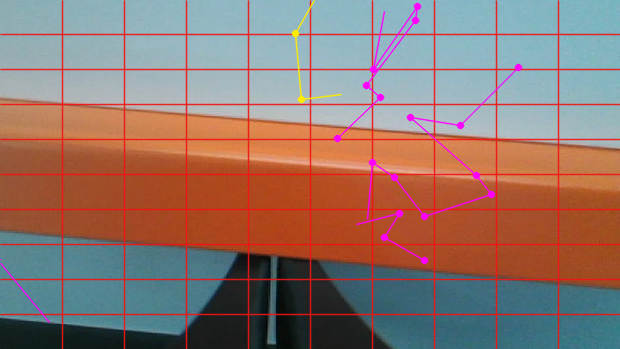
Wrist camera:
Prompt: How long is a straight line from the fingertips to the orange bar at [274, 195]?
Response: 2.9 cm

